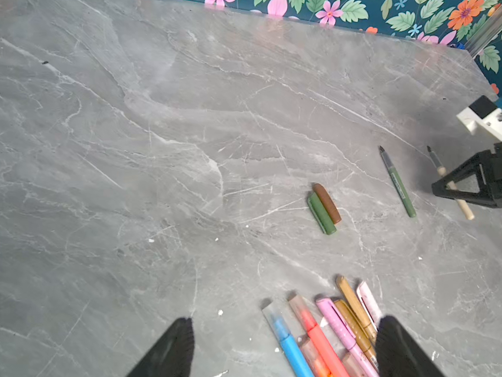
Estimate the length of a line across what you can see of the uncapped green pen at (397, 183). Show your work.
Real size ~ 12.3 cm
Edge pixels: (380, 146), (413, 217)
Apparent size = sqrt((413 - 380)**2 + (217 - 146)**2) = 78 px
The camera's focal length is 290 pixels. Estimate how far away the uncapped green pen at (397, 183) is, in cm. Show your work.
Distance from the camera = focal length * real size / apparent size = 290 * 12.3 / 78 = 45.7 cm
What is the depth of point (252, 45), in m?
0.529
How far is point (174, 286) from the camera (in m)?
0.305
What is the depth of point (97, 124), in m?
0.363
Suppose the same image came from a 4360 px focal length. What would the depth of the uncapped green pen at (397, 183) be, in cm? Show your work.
Distance from the camera = focal length * real size / apparent size = 4360 * 12.3 / 78 = 687.5 cm
